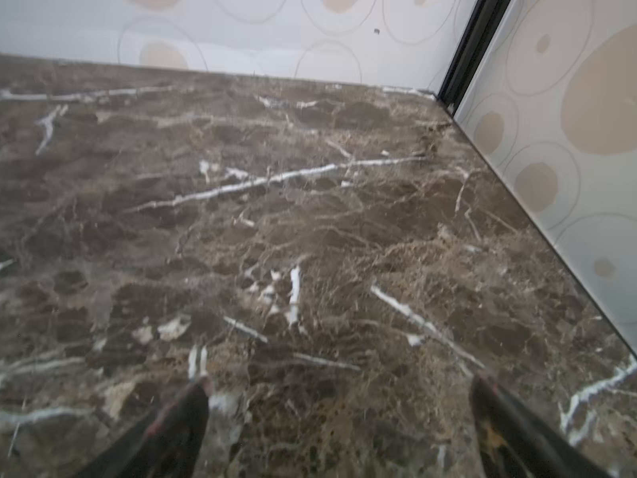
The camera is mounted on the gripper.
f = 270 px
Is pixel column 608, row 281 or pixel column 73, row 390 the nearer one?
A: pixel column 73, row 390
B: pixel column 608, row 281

A

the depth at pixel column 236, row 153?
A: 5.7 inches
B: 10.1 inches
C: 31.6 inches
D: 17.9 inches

B

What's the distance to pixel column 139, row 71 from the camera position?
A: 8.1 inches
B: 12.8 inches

B

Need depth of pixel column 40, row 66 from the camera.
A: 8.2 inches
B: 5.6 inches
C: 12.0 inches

C

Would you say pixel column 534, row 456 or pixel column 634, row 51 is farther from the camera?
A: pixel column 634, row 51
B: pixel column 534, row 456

A

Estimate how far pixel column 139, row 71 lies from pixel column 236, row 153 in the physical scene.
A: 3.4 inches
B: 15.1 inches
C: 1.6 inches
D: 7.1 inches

D

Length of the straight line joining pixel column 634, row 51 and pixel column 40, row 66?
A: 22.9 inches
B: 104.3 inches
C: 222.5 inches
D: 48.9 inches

A

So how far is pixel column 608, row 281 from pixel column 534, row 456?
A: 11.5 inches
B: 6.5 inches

A

